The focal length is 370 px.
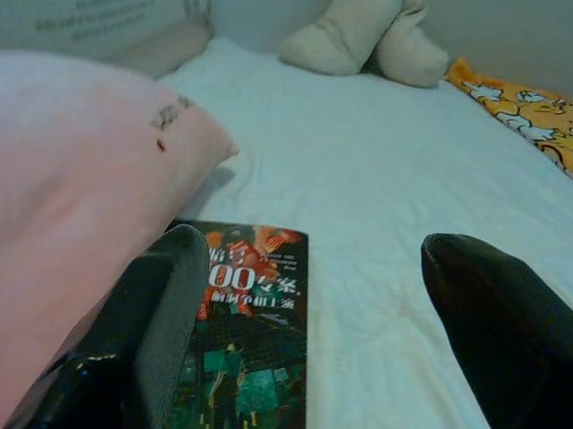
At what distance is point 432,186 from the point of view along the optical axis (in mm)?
557

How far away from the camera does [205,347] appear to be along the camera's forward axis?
263 millimetres

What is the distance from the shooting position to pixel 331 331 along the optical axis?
306 millimetres

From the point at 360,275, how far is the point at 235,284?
0.13 m

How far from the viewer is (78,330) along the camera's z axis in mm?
61

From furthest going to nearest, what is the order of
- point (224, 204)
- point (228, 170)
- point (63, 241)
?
1. point (228, 170)
2. point (224, 204)
3. point (63, 241)

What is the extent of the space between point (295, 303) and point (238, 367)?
7.0cm

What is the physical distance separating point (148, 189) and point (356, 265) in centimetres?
21.8

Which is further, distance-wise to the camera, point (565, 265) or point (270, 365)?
point (565, 265)

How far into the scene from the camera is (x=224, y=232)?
36.0cm

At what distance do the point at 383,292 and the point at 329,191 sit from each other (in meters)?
0.18

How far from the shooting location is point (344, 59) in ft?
3.44

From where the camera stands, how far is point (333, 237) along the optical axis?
1.350ft

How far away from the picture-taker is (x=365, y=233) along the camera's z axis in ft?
1.42

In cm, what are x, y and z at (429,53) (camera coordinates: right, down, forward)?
(40.4, -45.8, 103.8)

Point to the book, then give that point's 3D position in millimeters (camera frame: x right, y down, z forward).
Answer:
[242, 341], at (-32, 93, 271)

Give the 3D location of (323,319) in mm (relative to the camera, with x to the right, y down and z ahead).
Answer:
(31, 89, 314)

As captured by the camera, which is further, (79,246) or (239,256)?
(239,256)
